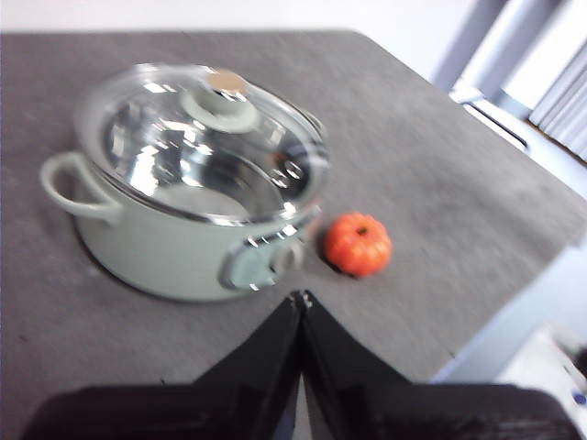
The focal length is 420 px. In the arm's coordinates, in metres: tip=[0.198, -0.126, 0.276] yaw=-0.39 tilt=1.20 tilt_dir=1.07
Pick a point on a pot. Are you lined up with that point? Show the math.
Pot: pixel (198, 170)
Where the gripper would land, going straight down: below the image
Error right in the image ~ -0.066 m
Error up in the image ~ 0.332 m
Image right, in the arm's axes = (cos(yaw), sin(yaw)) = (cos(-0.39), sin(-0.39)) = (0.925, -0.380)
Image up, in the arm's axes = (-sin(yaw), cos(yaw)) = (0.380, 0.925)
Move = error right * image right + error up * image up = -0.066 * (0.925, -0.380) + 0.332 * (0.380, 0.925) = (0.065, 0.332) m
Target = tip + move = (0.198, -0.126) + (0.065, 0.332) = (0.263, 0.206) m
Distance to move = sqrt(0.065**2 + 0.332**2) = 0.338 m
Lined up (within 0.02 m)? 0.338 >= 0.02, so no
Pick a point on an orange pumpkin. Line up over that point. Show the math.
Orange pumpkin: pixel (358, 243)
Where the gripper would land, going straight down: below the image
Error right in the image ~ 0.134 m
Error up in the image ~ 0.264 m
Image right, in the arm's axes = (cos(yaw), sin(yaw)) = (cos(-0.39), sin(-0.39)) = (0.925, -0.380)
Image up, in the arm's axes = (-sin(yaw), cos(yaw)) = (0.380, 0.925)
Move = error right * image right + error up * image up = 0.134 * (0.925, -0.380) + 0.264 * (0.380, 0.925) = (0.224, 0.193) m
Target = tip + move = (0.198, -0.126) + (0.224, 0.193) = (0.422, 0.067) m
Distance to move = sqrt(0.224**2 + 0.193**2) = 0.296 m
Lined up before moving (within 0.02 m)? 0.296 >= 0.02, so no
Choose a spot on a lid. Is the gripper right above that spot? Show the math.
Lid: pixel (193, 139)
Where the gripper would land, going straight down: below the image
Error right in the image ~ -0.076 m
Error up in the image ~ 0.324 m
Image right, in the arm's axes = (cos(yaw), sin(yaw)) = (cos(-0.39), sin(-0.39)) = (0.925, -0.380)
Image up, in the arm's axes = (-sin(yaw), cos(yaw)) = (0.380, 0.925)
Move = error right * image right + error up * image up = -0.076 * (0.925, -0.380) + 0.324 * (0.380, 0.925) = (0.053, 0.329) m
Target = tip + move = (0.198, -0.126) + (0.053, 0.329) = (0.251, 0.203) m
Distance to move = sqrt(0.053**2 + 0.329**2) = 0.333 m
Lined up (within 0.02 m)? 0.333 >= 0.02, so no
